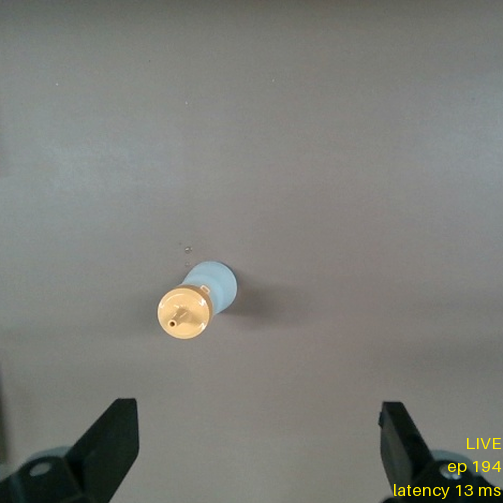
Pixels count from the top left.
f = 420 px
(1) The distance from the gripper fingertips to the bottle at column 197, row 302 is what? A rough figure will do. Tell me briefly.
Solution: The fingertips are 265mm from the bottle at column 197, row 302.
